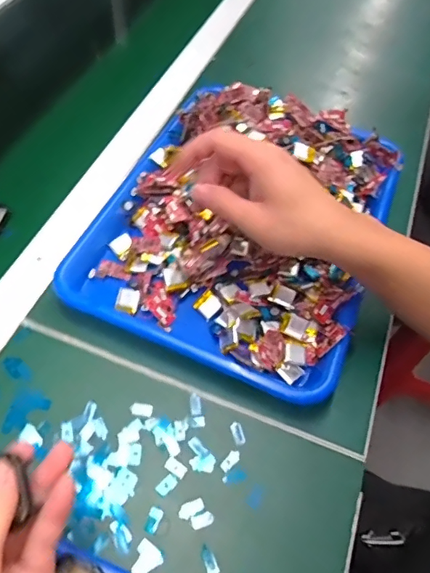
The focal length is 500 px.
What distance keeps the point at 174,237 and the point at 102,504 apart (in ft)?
0.75

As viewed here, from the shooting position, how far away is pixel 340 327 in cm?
41.2

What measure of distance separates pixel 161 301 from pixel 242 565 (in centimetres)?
20.7

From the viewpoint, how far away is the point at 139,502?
1.182ft

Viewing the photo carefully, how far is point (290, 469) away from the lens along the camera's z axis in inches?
14.93

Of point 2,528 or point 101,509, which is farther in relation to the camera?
point 101,509

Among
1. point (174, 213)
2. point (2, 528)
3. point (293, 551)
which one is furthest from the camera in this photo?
point (174, 213)

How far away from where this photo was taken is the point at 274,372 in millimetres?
401

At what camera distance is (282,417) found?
401mm

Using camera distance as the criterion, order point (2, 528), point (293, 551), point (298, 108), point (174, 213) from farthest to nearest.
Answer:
point (298, 108), point (174, 213), point (293, 551), point (2, 528)

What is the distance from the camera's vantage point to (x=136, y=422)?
389mm

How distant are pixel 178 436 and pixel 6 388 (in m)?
0.14

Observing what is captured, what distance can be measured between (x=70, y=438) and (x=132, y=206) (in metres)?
0.21

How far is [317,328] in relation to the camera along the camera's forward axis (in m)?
0.43

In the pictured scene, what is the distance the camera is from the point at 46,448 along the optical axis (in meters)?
0.38

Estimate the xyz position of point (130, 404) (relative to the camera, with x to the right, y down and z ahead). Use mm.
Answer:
(-67, 91, 398)

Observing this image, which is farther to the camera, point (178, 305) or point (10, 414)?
point (178, 305)

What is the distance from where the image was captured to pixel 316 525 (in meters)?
0.36

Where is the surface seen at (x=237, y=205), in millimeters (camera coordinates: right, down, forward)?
(17, -61, 366)

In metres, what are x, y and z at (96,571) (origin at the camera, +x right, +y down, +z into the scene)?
(-0.071, 0.170, 0.311)

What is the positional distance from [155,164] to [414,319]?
0.927 ft

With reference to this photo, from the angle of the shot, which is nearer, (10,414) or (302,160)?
(10,414)

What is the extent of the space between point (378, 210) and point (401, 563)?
1.037ft
